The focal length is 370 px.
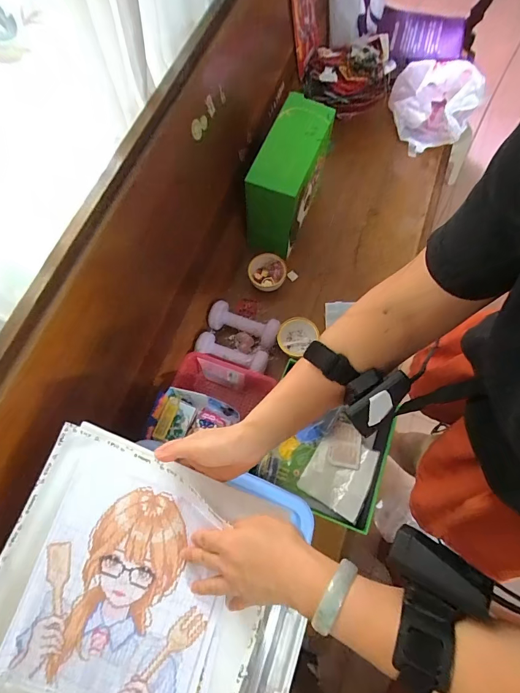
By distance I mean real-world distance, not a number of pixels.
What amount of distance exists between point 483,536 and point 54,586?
1.831ft

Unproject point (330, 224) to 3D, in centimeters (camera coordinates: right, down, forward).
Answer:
(20.7, -35.8, 107.1)

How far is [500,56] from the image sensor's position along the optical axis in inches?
54.30

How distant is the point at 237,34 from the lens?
91.5 centimetres

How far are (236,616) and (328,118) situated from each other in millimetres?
964

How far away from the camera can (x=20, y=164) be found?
774mm

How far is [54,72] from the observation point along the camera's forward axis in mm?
617

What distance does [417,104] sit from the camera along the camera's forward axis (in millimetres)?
1123

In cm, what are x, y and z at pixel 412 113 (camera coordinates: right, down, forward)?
(47.2, -72.3, 113.3)

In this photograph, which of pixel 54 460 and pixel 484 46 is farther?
pixel 484 46

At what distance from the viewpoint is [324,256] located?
1.037m

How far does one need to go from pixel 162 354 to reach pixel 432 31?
136.4 centimetres

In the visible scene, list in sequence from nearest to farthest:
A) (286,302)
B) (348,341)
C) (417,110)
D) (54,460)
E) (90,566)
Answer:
1. (348,341)
2. (90,566)
3. (54,460)
4. (286,302)
5. (417,110)

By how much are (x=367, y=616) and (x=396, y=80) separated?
1.380 m

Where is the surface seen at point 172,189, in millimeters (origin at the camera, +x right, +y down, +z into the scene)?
(-194, -350, 813)

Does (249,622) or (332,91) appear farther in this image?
(332,91)

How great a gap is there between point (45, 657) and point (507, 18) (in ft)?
6.664

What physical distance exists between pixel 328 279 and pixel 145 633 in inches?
33.81

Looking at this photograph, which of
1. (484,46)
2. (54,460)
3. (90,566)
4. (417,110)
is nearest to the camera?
(90,566)

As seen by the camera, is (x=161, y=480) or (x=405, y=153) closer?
(x=161, y=480)

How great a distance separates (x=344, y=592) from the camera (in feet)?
0.950

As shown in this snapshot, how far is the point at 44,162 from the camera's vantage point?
790mm

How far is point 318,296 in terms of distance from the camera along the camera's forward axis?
3.281 ft
